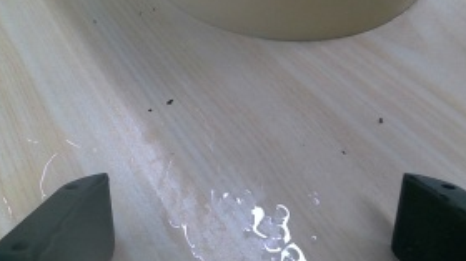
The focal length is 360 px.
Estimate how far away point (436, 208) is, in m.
0.075
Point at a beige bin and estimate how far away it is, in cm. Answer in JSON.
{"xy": [272, 5], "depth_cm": 12.9}
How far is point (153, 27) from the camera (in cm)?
14.7
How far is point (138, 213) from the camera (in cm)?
10.8
